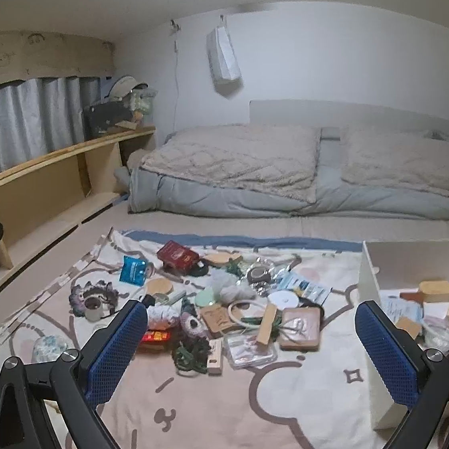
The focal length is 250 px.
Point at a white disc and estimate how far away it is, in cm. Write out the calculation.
Position in the image: (284, 299)
Edges: (268, 303), (297, 296)
Span in the image = √((297 − 268)² + (303 − 296)²) = 30 px
True span ≈ 5.4 cm
Depth = focal length × true span ÷ span in the image = 250 × 5.4 ÷ 30 = 45.0 cm
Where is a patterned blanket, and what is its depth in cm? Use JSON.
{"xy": [290, 404], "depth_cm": 25.0}
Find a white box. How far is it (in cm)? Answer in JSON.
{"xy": [414, 260], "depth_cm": 38.9}
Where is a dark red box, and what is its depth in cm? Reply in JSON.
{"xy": [177, 255], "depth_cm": 52.2}
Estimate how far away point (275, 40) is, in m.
0.903
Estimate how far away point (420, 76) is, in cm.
82.5
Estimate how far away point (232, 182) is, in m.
0.839
